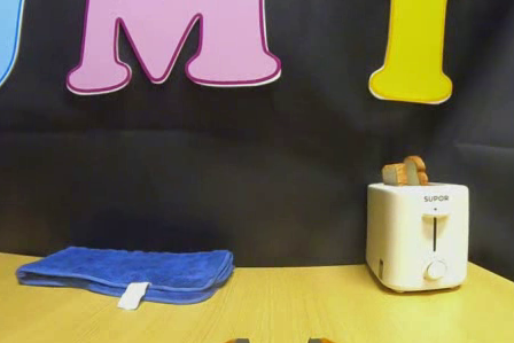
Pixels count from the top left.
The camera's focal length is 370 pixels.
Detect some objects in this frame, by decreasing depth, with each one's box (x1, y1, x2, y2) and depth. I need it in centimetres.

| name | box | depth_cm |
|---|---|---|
| blue towel | [16, 247, 233, 304] | 52.8 |
| white toaster | [366, 184, 469, 291] | 46.7 |

